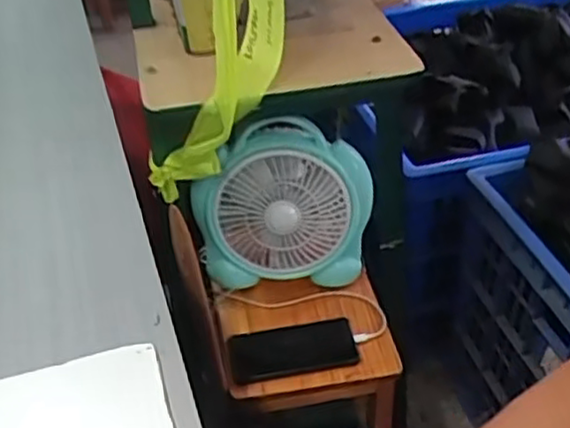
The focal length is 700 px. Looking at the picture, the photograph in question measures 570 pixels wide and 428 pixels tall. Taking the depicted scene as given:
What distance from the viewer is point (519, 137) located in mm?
1281

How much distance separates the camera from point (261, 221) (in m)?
0.928

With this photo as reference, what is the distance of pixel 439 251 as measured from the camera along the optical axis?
1.240 m

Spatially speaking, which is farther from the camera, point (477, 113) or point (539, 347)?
point (477, 113)

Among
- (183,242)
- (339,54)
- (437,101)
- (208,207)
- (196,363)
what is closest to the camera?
(183,242)

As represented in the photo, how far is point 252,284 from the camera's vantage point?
3.250 ft

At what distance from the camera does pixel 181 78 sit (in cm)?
90.7

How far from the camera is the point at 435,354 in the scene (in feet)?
4.668

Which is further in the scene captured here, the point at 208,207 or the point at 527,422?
the point at 208,207

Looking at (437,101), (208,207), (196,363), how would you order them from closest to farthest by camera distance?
(208,207) < (196,363) < (437,101)

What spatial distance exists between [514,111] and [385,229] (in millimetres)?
419

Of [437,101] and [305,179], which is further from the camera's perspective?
[437,101]

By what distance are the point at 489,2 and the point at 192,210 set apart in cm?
94.6

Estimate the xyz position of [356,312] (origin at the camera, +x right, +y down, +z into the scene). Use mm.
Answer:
(100, 138, 976)

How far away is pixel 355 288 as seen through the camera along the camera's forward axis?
99.9cm

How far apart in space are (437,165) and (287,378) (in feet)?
1.403

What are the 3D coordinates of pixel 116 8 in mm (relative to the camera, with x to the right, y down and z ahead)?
(-630, -765, 2631)

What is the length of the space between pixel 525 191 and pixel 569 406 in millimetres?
670

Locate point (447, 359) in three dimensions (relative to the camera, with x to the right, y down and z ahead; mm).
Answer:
(336, 300, 1433)

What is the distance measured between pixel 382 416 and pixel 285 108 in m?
0.452

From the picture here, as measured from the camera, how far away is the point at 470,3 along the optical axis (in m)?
1.567

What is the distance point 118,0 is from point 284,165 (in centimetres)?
187.8

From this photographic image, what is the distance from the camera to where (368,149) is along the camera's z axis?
4.005ft
